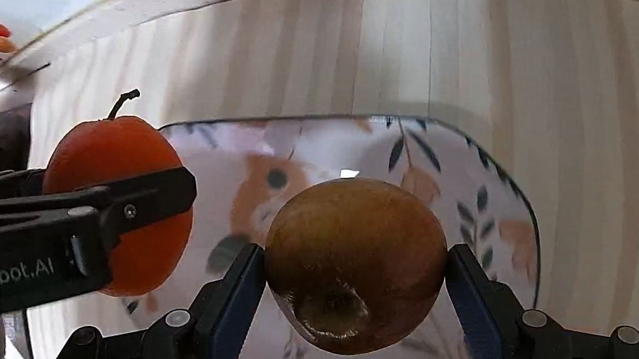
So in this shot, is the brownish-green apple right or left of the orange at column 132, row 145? right
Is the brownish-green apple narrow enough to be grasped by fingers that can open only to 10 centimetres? yes
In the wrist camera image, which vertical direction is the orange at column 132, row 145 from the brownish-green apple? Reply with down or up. up
